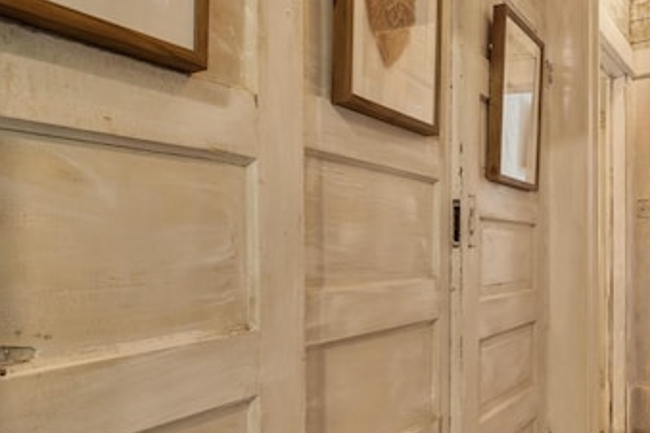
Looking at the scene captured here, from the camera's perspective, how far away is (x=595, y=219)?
6.23 ft

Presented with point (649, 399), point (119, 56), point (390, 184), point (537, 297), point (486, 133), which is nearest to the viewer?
point (119, 56)

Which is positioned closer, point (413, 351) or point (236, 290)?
point (236, 290)

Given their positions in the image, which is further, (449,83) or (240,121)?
(449,83)

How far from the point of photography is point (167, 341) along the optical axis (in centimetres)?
69

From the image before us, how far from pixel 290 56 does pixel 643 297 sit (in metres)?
2.98

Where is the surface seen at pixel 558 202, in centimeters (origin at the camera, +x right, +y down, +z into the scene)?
(90, -5, 194)

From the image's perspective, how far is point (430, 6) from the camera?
4.17 ft

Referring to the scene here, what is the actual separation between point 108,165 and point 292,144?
295mm

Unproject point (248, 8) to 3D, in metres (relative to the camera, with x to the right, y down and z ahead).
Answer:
(-0.11, -0.30, 0.82)

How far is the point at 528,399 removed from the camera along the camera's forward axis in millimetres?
1729

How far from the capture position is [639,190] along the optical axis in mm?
3054

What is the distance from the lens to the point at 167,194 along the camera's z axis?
27.8 inches

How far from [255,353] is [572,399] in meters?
1.57

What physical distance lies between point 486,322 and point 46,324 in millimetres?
1176

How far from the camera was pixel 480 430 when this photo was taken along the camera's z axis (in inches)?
55.1

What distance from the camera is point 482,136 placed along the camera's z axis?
149 centimetres

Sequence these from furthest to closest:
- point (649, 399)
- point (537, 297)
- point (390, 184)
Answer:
point (649, 399), point (537, 297), point (390, 184)

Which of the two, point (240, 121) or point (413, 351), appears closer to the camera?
point (240, 121)

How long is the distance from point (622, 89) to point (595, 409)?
209 centimetres

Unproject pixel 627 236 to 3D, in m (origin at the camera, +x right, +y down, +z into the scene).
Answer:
(1.83, 0.12, 2.99)

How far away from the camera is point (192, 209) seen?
2.40 ft

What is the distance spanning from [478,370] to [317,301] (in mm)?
686
